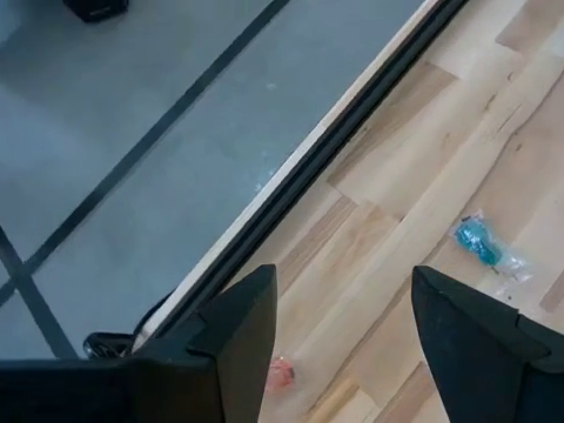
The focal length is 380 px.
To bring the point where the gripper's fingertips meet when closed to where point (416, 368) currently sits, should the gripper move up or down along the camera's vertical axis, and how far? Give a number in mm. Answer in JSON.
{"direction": "down", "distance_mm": 111}

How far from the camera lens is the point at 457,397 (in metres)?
0.08

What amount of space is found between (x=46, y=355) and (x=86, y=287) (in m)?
0.28

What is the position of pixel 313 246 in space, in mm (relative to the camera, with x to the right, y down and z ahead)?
(31, 34, 373)

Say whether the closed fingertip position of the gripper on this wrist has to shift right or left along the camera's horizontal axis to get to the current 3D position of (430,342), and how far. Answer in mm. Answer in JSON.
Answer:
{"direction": "right", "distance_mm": 18}

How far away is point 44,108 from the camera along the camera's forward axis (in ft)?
6.38

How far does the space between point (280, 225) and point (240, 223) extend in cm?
4.1

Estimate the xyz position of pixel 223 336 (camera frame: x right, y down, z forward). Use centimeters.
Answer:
(-1.0, 2.1, 6.6)

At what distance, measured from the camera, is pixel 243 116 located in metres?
1.52

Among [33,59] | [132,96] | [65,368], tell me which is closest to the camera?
[65,368]

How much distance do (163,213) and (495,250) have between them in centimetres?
134.4

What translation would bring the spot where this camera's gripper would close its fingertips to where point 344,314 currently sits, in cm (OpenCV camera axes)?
(3.9, 7.4, 23.4)

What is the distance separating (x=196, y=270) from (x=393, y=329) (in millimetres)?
206

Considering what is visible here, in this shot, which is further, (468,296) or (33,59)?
(33,59)

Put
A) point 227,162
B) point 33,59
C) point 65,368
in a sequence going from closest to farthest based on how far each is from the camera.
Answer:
point 65,368, point 227,162, point 33,59

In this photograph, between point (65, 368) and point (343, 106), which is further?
point (343, 106)

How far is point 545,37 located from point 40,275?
1.81 metres

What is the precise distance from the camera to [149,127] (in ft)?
5.51

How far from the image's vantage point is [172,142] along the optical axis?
63.31 inches

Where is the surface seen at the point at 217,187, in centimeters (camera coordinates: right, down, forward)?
(-23.7, -9.0, 145.2)

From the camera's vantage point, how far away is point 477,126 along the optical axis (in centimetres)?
35.8

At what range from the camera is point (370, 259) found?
1.150ft

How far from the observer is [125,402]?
0.121 feet

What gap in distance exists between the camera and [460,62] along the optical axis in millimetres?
386

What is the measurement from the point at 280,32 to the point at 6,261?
1.51m

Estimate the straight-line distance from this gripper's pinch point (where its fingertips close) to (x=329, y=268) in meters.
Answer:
0.26
